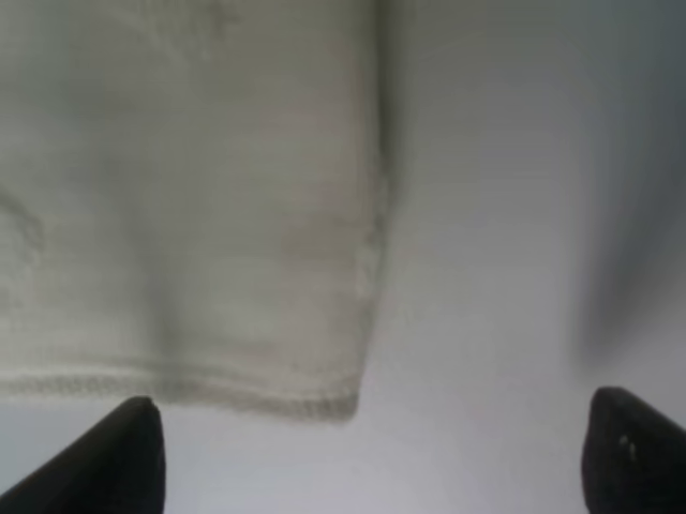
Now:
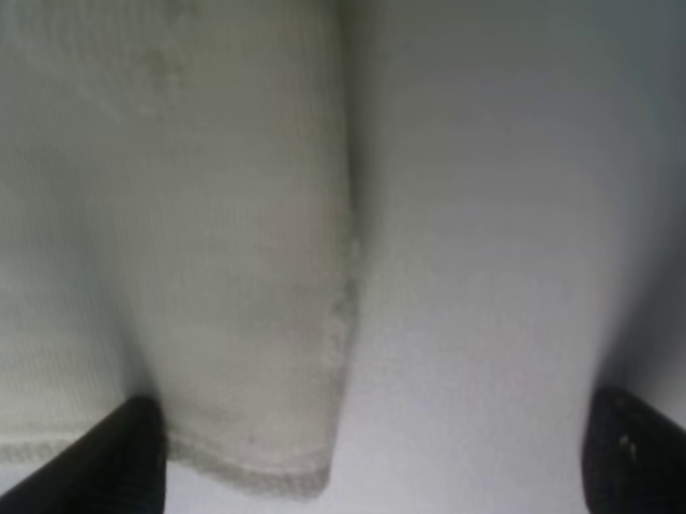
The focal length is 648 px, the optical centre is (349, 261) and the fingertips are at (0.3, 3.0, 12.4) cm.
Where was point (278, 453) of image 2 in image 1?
[317, 379]
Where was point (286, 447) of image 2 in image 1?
[325, 372]
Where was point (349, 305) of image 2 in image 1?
[379, 238]
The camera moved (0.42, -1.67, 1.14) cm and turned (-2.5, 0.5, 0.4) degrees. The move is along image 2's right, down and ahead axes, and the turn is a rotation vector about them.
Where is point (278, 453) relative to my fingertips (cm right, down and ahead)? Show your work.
Same point in image 1: (317, 379)
Lens distortion: small
Corrected for the turn = (317, 379) rotated by (2.5, -0.5, -0.4) degrees = (312, 350)
Shift in y = 350 - 453 = -103 px
Pixels from centre = 350 - 261 = 89 px
Depth = (focal length * move down - pixels from centre * move ahead) / shift = (648 * (-1.67) - 89 * 1.14) / (-103) = (-1082.16 - 101.46) / (-103) = -1183.62 / (-103) = 11.5 cm
Right of the camera = (x - centre x) * depth / focal length = (278 - 349) * 11.5 / 648 = -1.3 cm
Down from the camera = (y - centre y) * depth / focal length = (453 - 261) * 11.5 / 648 = 3.4 cm
Offset = (right, down, depth) - fingertips = (-1.3, 3.4, 11.5) - (0.3, 3.0, 12.4) = (-1.6, 0.4, -0.9) cm
Would the fingertips close on that exact spot? yes
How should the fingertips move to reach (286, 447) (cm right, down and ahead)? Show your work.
Same point in image 1: (325, 372)
Lens distortion: small
Corrected for the turn = (325, 372) rotated by (2.5, -0.5, -0.4) degrees = (320, 343)
Shift in y = 343 - 447 = -104 px
Pixels from centre = 343 - 261 = 82 px
Depth = (focal length * move down - pixels from centre * move ahead) / shift = (648 * (-1.67) - 82 * 1.14) / (-104) = (-1082.16 - 93.48) / (-104) = -1175.64 / (-104) = 11.3 cm
Right of the camera = (x - centre x) * depth / focal length = (286 - 349) * 11.3 / 648 = -1.1 cm
Down from the camera = (y - centre y) * depth / focal length = (447 - 261) * 11.3 / 648 = 3.2 cm
Offset = (right, down, depth) - fingertips = (-1.1, 3.2, 11.3) - (0.3, 3.0, 12.4) = (-1.4, 0.2, -1.1) cm
Would the fingertips close on that exact spot? yes
